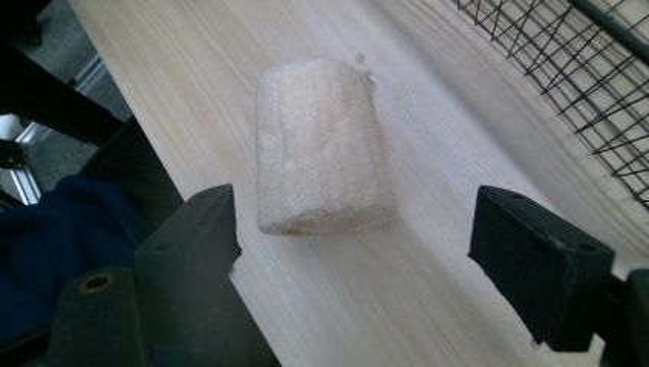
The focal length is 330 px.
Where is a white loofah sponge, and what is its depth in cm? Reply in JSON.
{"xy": [323, 184], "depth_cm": 13.6}
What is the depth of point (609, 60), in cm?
16.6
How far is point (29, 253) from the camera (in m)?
0.293
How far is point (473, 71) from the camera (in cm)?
18.5
